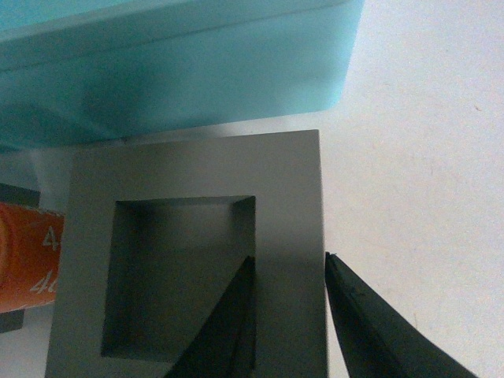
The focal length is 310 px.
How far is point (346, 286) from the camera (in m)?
0.083
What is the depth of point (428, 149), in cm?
16.9
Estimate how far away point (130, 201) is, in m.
0.110
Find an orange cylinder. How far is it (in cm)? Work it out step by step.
Location: (30, 231)
Edge pixels: (31, 208), (31, 306)
Apparent span = 306 - 208 = 98 px
Real span ~ 4.3 cm
Depth = focal length * real span / apparent span = 310 * 4.3 / 98 = 13.6 cm
